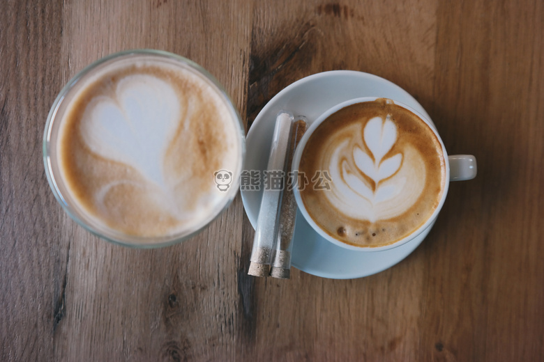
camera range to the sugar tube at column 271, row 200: 28.3 centimeters
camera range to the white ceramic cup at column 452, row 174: 28.0 centimeters
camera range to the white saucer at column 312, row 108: 29.8 centimeters
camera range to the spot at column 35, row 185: 31.9 centimeters
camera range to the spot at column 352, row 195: 28.0 centimeters
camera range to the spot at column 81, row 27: 31.9 centimeters
